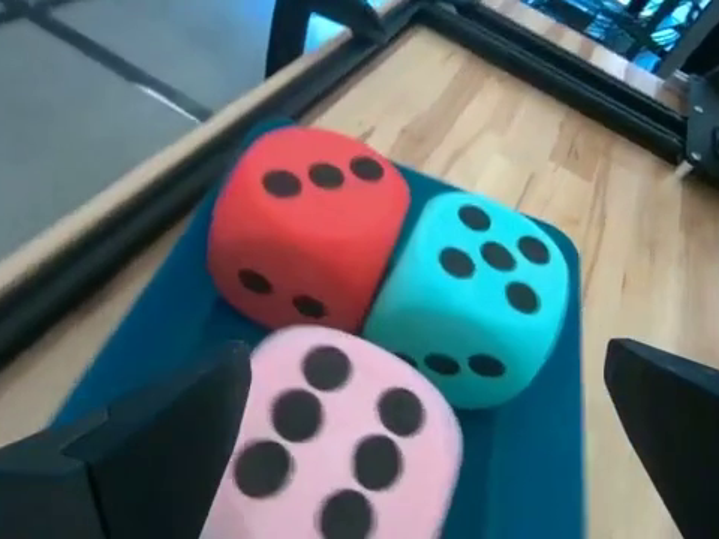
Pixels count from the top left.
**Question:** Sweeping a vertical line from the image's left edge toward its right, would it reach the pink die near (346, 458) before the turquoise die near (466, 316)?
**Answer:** yes

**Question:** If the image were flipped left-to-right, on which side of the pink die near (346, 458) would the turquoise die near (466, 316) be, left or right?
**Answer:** left

